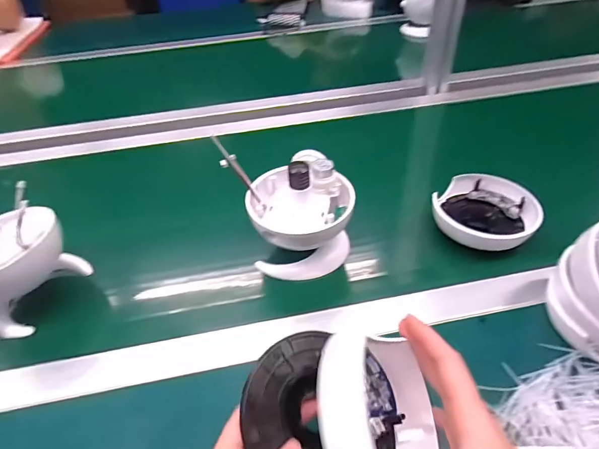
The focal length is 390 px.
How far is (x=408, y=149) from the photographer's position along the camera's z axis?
3.093ft

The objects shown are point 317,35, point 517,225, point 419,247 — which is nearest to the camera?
point 517,225

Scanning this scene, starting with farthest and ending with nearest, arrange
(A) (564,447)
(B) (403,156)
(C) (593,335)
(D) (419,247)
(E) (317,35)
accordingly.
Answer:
1. (E) (317,35)
2. (D) (419,247)
3. (B) (403,156)
4. (C) (593,335)
5. (A) (564,447)

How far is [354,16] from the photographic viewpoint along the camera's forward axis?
1185 millimetres

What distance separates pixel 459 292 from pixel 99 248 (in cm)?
57.8

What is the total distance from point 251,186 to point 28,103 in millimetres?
1357

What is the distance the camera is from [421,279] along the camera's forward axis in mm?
1102

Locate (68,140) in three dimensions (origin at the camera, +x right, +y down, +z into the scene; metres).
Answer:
(-0.474, -0.173, 0.806)

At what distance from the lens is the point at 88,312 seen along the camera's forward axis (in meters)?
0.53

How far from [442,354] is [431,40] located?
66.0 cm

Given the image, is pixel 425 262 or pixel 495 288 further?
pixel 425 262

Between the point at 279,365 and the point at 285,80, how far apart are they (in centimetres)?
157.1

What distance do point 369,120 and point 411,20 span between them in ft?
1.07

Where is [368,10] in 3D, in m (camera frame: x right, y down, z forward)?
(0.205, -0.639, 1.172)

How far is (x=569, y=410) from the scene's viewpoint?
0.32m

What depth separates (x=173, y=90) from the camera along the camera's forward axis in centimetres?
165.1

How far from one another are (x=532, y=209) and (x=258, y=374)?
38.1 centimetres

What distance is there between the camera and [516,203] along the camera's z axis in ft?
1.57

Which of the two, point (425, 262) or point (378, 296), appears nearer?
point (425, 262)

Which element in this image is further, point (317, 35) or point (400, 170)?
point (317, 35)

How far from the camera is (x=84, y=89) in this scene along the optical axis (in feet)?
4.90

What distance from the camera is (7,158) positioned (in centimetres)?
72.9

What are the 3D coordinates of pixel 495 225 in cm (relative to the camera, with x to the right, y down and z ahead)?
(24.5, 0.2, 48.9)
